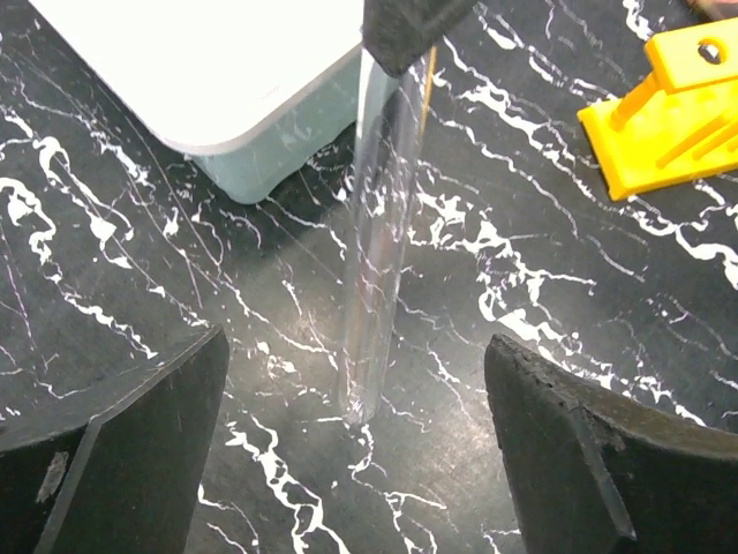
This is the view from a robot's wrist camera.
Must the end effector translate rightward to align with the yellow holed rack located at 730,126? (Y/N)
Y
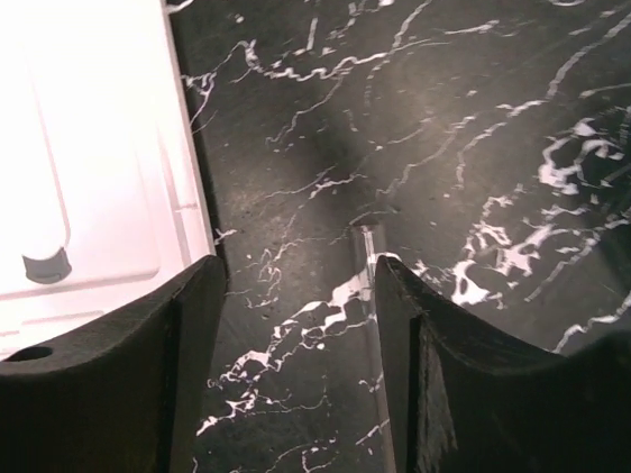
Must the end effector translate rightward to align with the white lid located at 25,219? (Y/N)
N
